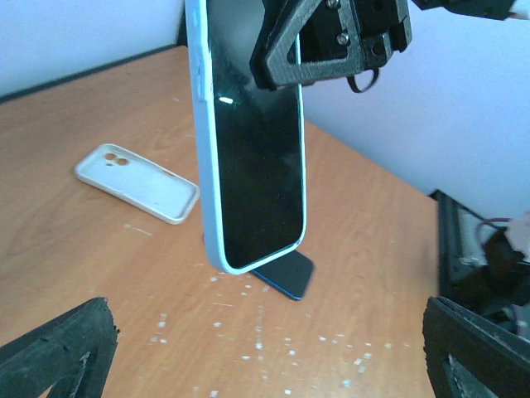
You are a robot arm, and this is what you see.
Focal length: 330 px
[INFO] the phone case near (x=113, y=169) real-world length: 15 centimeters
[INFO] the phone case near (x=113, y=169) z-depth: 44 centimeters
